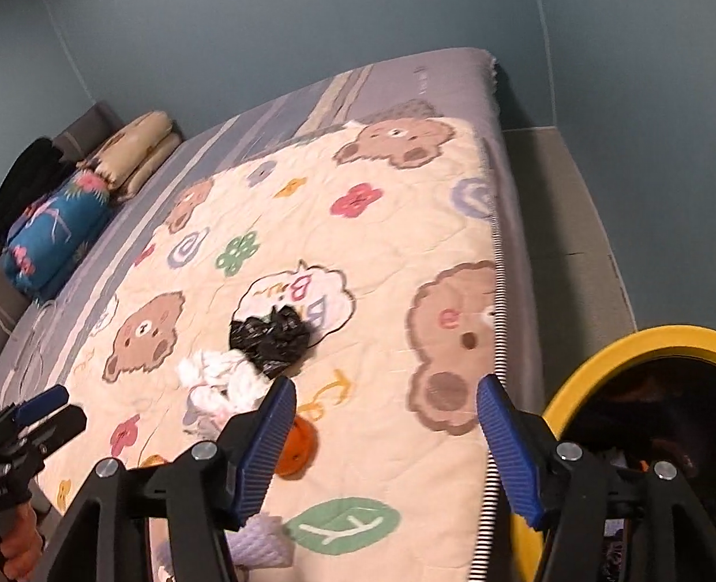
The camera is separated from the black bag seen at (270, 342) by 37.5 cm.
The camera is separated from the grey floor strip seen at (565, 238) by 97.2 cm.
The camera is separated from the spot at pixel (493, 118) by 75.6 cm.
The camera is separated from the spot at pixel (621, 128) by 62.9 cm.
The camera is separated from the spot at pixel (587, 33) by 64.2 cm.
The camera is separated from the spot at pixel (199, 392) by 38.3 cm.
